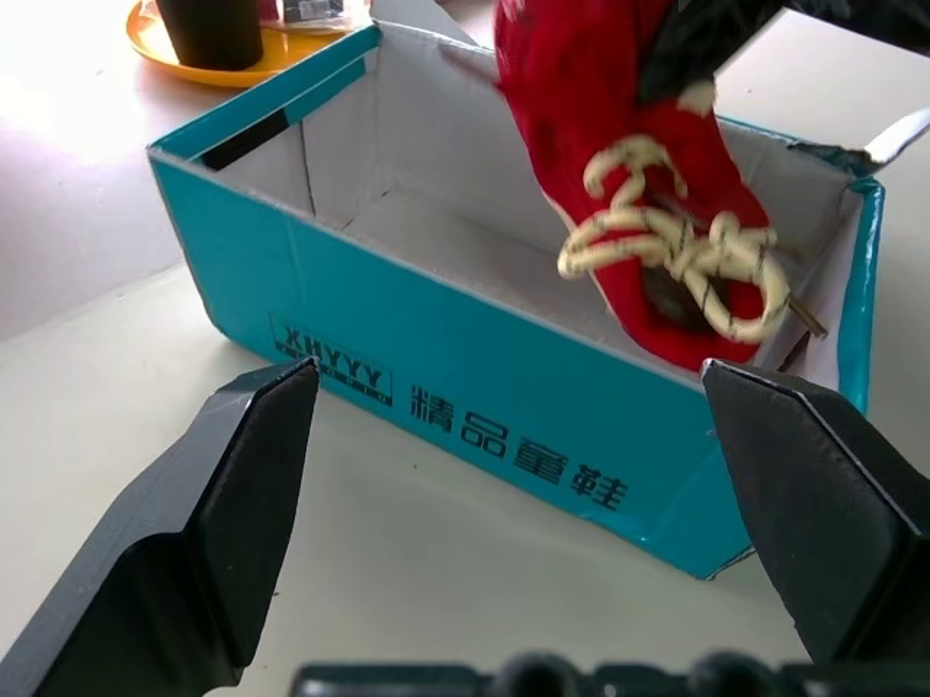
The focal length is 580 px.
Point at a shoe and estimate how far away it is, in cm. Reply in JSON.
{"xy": [647, 189], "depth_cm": 18.6}
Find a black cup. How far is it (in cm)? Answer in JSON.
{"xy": [214, 35], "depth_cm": 35.2}
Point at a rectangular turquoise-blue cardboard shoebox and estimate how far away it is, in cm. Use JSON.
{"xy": [366, 225], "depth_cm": 29.5}
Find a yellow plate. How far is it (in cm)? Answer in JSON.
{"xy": [156, 47], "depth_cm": 39.1}
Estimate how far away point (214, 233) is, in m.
0.191
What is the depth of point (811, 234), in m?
0.225
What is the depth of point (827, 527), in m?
0.069
